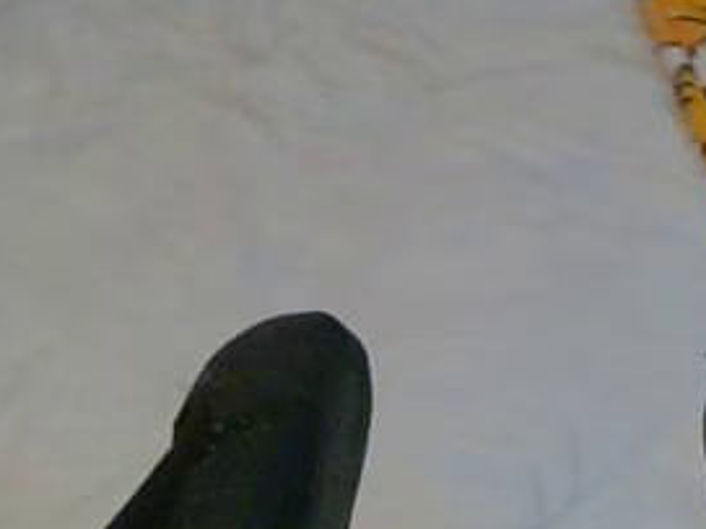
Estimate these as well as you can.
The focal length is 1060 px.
Which one's further back, the surface at (175, 465) or the surface at (634, 343)?
Answer:
surface at (634, 343)
Is the surface at (86, 372) farther from the camera than the surface at (346, 198)? (yes/no)
Answer:
No.
Camera distance of the surface at (525, 486), in centimeters? Number only.
Answer:
39
Is the surface at (22, 496) out past 20 centimetres from the camera? (yes/no)
Answer:
Yes.
Say the depth of the surface at (673, 328). I need it in centimeters. Number only.
Answer:
45
